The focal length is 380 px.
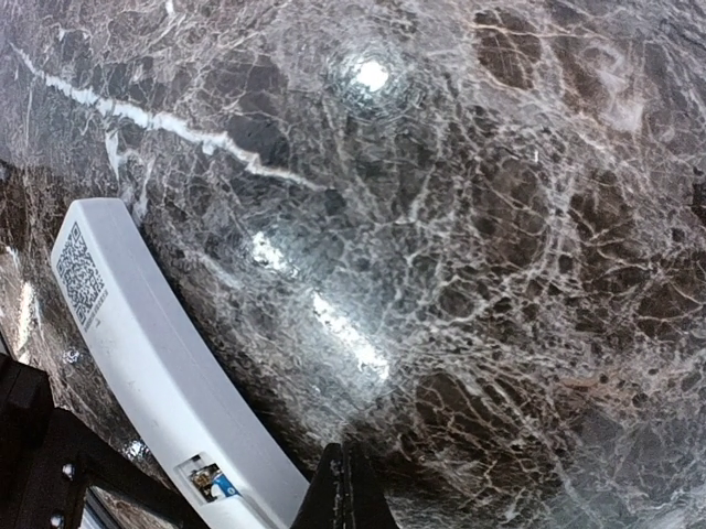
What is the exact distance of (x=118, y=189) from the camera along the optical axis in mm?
118

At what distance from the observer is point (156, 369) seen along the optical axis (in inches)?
3.59

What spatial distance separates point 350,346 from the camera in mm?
91

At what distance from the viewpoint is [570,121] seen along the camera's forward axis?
0.064 metres

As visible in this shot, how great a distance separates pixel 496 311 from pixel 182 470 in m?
0.100

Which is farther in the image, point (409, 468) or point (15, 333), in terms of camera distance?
point (15, 333)

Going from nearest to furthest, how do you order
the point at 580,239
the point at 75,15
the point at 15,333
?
the point at 580,239
the point at 75,15
the point at 15,333

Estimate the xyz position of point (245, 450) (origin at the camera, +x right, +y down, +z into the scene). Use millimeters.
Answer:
(-26, 50, 91)

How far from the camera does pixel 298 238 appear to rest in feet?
0.302

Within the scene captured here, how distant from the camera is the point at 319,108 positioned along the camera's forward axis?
8.5 centimetres

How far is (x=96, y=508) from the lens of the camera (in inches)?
7.45

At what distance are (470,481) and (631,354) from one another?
0.167 feet

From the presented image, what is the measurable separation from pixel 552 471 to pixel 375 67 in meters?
0.106

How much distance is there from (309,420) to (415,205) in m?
0.064

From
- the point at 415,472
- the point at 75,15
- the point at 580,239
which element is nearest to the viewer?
the point at 580,239

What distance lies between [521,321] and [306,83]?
0.245 feet

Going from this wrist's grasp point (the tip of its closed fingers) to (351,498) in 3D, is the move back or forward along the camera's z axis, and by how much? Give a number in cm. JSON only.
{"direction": "back", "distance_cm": 2.8}

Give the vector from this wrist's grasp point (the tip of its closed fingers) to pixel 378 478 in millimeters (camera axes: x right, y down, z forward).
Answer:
(10, 8, 0)

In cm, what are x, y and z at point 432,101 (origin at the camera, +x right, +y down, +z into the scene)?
(1.9, -3.5, 7.5)

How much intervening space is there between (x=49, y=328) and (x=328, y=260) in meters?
0.177

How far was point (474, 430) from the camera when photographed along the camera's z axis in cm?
8.1

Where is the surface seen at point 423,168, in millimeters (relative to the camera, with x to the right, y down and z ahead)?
(17, -21, 78)

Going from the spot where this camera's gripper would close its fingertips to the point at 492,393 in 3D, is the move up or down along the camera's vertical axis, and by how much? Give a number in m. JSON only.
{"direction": "up", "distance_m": 0.022}

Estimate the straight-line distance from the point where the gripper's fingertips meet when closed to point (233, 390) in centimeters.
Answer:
3.6

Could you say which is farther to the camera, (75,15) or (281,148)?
(75,15)

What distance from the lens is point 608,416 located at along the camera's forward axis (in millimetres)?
68
